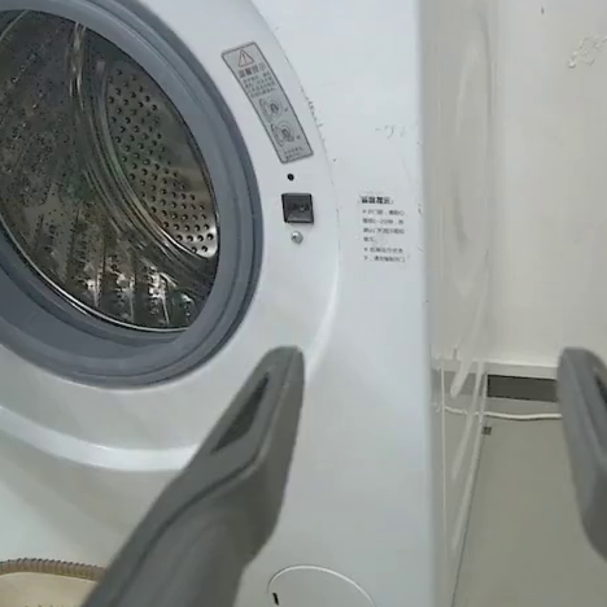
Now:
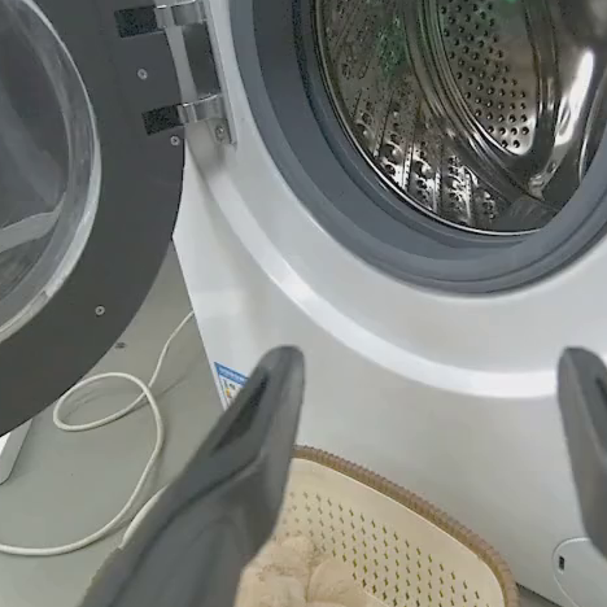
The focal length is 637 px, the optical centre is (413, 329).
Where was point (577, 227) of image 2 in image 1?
[219, 316]
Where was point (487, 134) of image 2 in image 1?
[176, 242]
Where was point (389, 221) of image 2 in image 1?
[76, 333]
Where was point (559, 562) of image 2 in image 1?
[273, 598]
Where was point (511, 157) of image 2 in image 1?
[201, 260]
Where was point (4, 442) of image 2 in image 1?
out of view
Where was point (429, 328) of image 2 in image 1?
[124, 418]
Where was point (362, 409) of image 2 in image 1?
[76, 506]
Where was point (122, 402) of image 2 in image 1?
out of view
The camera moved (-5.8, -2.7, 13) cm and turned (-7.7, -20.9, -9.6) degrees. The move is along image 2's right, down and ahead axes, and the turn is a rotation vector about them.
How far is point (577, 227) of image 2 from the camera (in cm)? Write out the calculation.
Match in image 1: (219, 316)
Lens distortion: small
Without the rotation = (219, 316) rotated by (7.7, 20.9, 9.6) degrees = (467, 219)
Parallax in x = 467 - 577 = -110 px
Pixels from centre = 467 - 413 = 54 px
Depth = (focal length · move right - pixels from centre · move ahead) / parallax = (637 · (-5.8) - 54 · 13) / (-110) = (-3694.6 - 702) / (-110) = -4396.6 / (-110) = 40.0 cm
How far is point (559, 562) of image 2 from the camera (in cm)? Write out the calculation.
Match in image 1: (273, 598)
Lens distortion: small
Without the rotation = (273, 598) rotated by (7.7, 20.9, 9.6) degrees = (475, 491)
Parallax in x = 475 - 559 = -84 px
Pixels from centre = 475 - 413 = 62 px
Depth = (focal length · move right - pixels from centre · move ahead) / parallax = (637 · (-5.8) - 62 · 13) / (-84) = (-3694.6 - 806) / (-84) = -4500.6 / (-84) = 53.6 cm
